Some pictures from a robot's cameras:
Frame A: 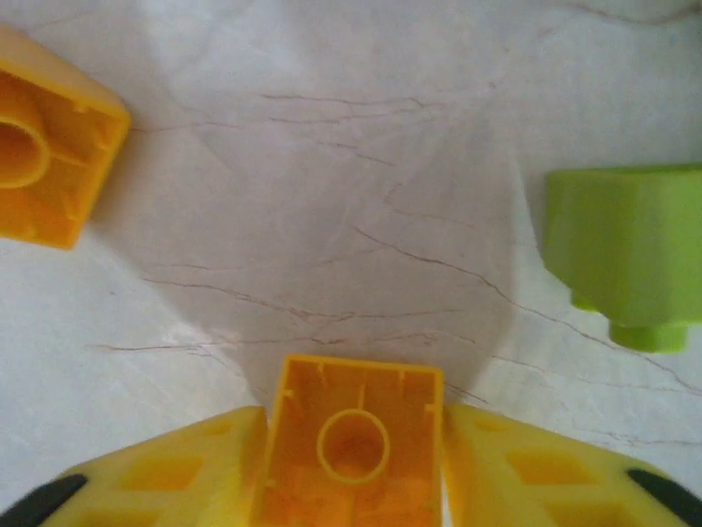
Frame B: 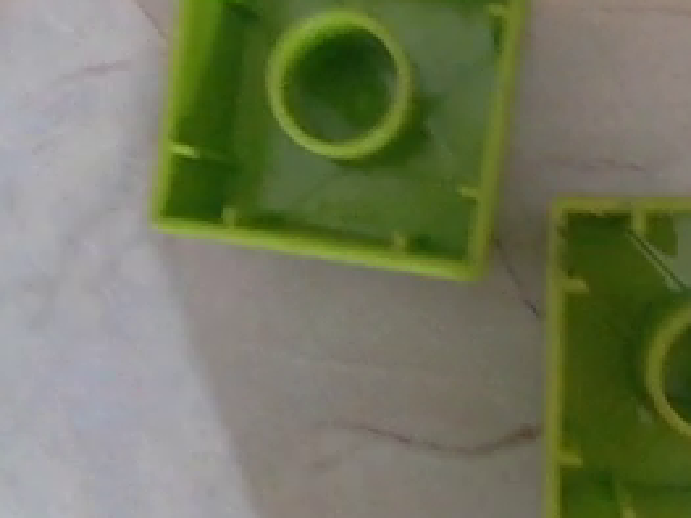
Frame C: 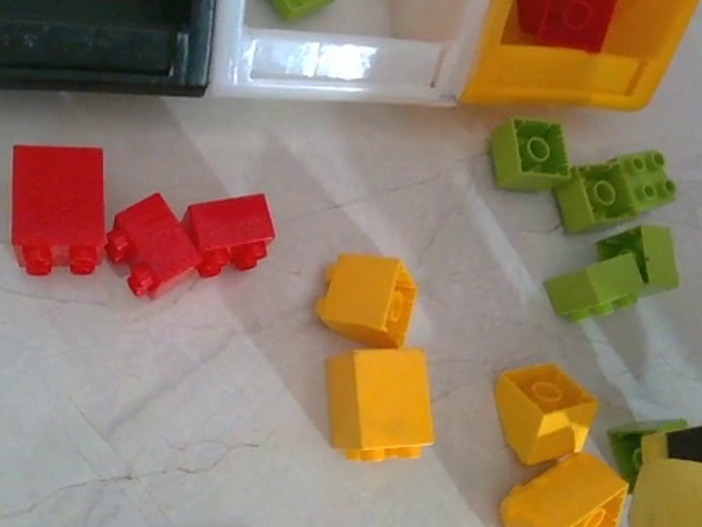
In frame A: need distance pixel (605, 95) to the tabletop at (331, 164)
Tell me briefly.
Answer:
They're about 2.0 inches apart.
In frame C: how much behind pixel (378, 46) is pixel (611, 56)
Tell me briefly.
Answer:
Something like 2.1 inches.
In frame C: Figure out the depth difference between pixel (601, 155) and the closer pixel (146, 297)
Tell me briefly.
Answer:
Roughly 4.8 inches.
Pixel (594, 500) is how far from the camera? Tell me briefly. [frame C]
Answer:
I'd estimate 10.8 inches.
